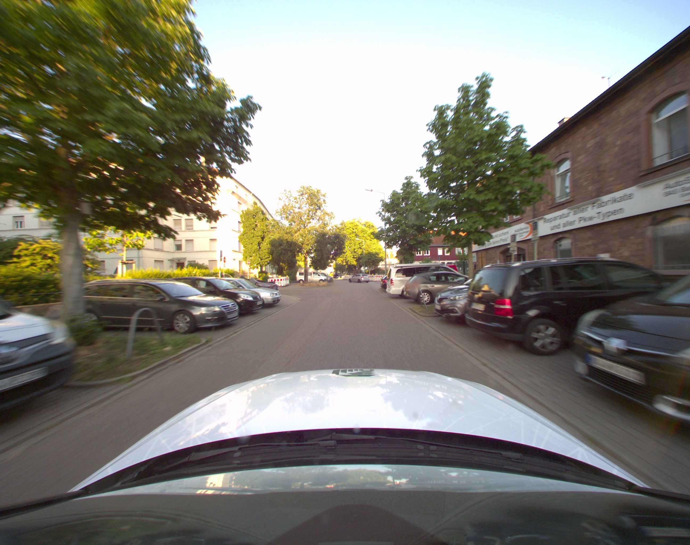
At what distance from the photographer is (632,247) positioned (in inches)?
367

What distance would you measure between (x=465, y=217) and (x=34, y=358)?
10.2 m

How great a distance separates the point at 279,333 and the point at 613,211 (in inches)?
502

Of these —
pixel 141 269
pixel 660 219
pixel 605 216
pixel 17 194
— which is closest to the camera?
pixel 17 194

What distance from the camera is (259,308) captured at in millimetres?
10291

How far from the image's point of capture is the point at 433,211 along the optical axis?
9.98 m

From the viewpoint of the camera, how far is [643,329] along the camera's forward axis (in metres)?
2.49

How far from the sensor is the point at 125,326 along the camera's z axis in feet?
23.2

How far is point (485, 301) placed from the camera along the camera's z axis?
194 inches

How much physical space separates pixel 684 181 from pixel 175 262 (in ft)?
151

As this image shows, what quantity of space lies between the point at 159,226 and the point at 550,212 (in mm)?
16989

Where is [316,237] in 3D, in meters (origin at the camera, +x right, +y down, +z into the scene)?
(-4.08, -4.01, 31.66)

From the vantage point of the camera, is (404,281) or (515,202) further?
(404,281)

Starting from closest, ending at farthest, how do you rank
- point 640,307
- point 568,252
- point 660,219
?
point 640,307 < point 660,219 < point 568,252

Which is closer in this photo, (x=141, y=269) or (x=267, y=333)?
(x=267, y=333)

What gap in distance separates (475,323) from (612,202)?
9.53 m

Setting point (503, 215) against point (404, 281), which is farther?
point (404, 281)

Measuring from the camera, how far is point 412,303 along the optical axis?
12376mm

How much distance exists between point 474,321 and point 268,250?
98.7ft

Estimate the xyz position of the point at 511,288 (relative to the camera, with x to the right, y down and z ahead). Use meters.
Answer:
(2.90, 0.31, 4.62)

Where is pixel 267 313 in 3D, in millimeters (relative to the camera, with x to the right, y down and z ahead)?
(-3378, 1715, 10609)

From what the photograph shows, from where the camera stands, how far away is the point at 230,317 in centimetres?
790

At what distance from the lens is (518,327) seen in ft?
14.8
